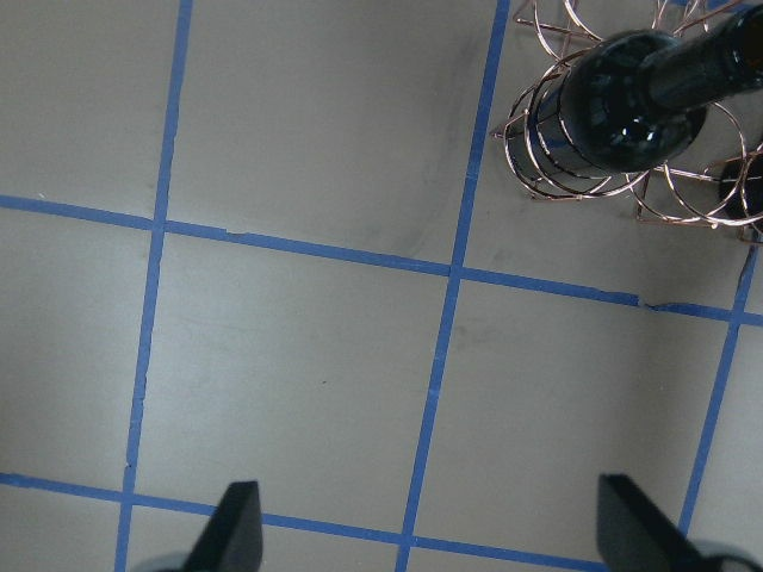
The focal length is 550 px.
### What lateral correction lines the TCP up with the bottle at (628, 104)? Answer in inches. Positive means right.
4.2

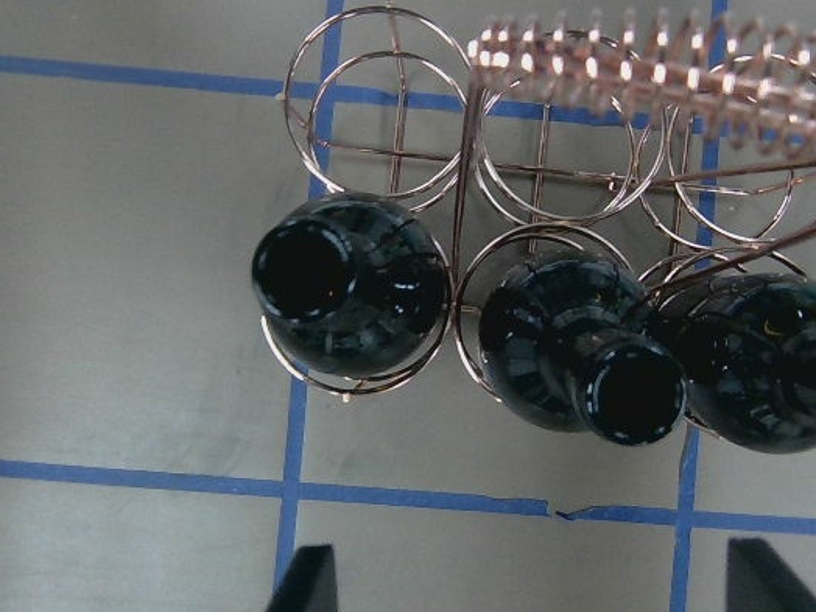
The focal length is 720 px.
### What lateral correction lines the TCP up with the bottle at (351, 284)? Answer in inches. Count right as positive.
-1.7

